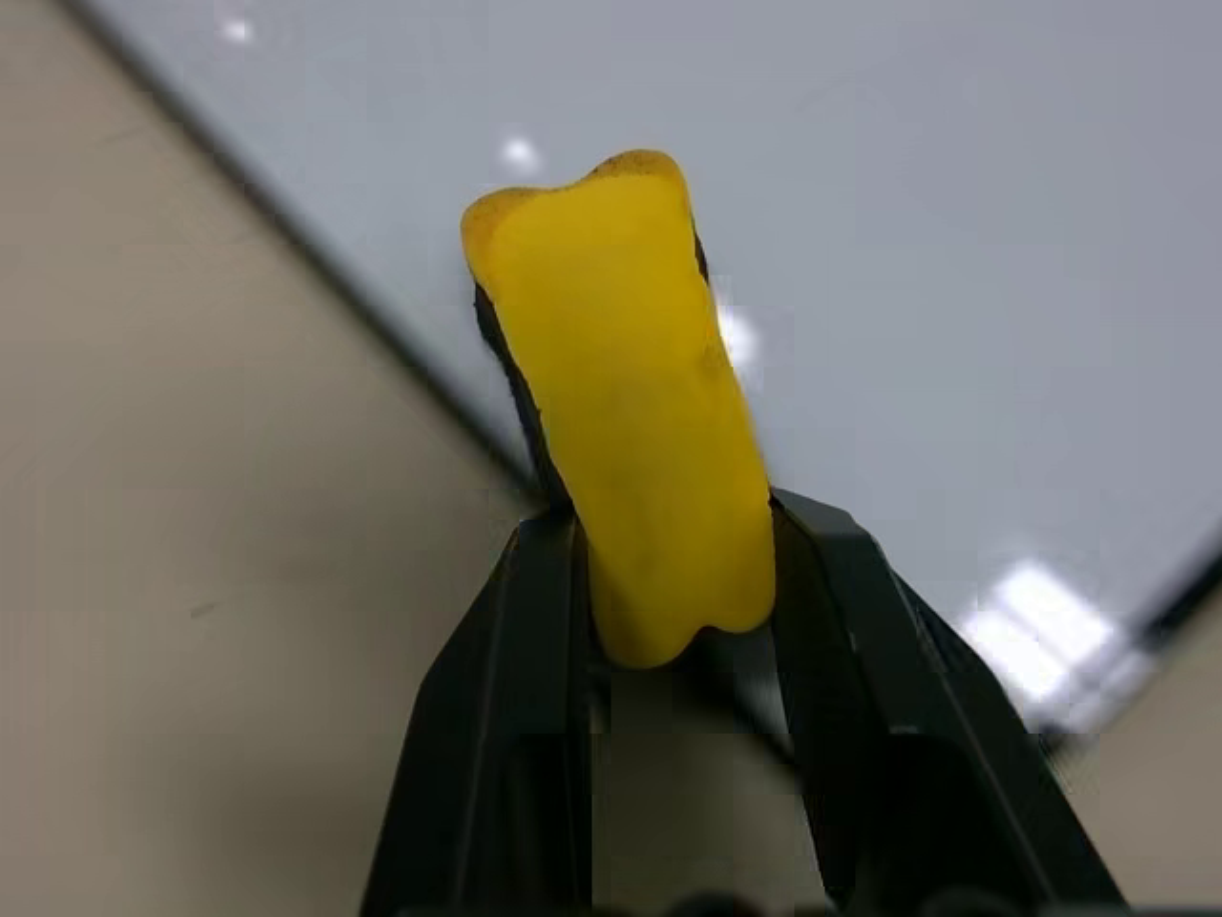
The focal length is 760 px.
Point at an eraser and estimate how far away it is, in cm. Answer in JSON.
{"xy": [631, 402], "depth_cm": 8.9}
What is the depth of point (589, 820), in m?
0.073
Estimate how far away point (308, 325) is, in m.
0.126
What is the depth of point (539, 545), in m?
0.081
